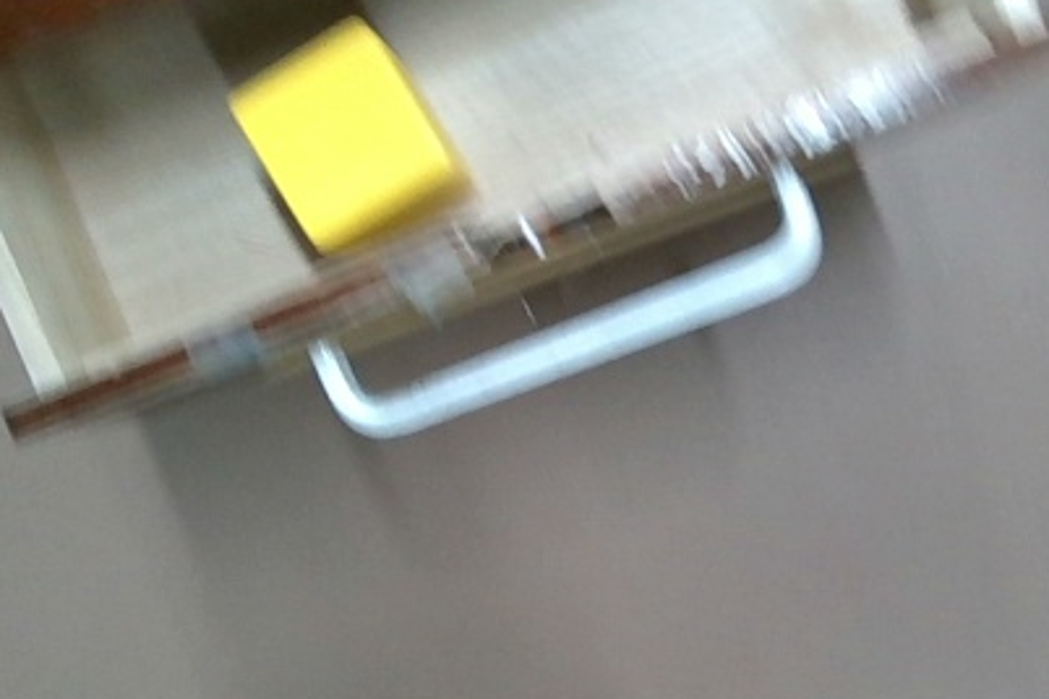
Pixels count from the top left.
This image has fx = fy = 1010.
> would the small bright yellow cube be more than 8 centimetres across
nope
